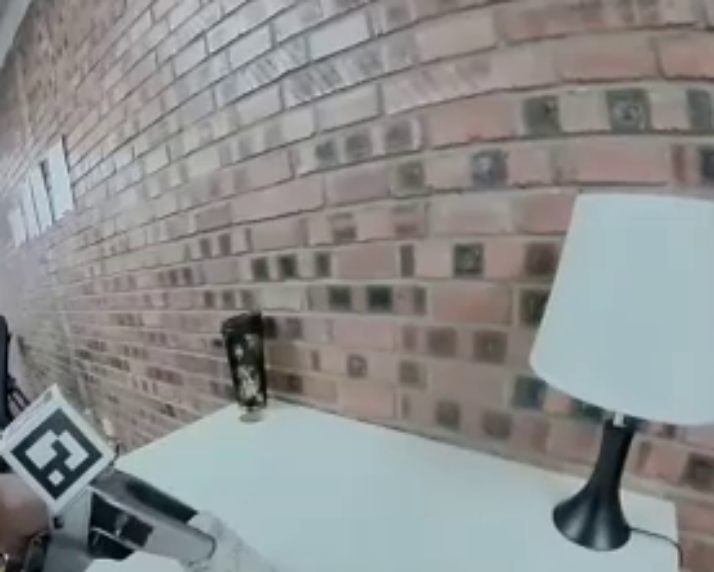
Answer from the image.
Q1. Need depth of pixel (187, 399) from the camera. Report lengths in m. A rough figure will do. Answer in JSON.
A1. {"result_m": 1.02}

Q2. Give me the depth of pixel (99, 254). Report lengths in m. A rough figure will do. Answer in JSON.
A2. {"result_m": 1.17}

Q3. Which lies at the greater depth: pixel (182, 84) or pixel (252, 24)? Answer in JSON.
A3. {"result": "pixel (182, 84)"}

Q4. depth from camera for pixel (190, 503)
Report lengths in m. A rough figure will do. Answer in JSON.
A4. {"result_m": 0.45}

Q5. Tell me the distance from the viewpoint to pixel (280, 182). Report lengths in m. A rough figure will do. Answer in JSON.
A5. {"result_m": 0.72}

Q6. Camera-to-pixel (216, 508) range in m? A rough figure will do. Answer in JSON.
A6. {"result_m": 0.44}

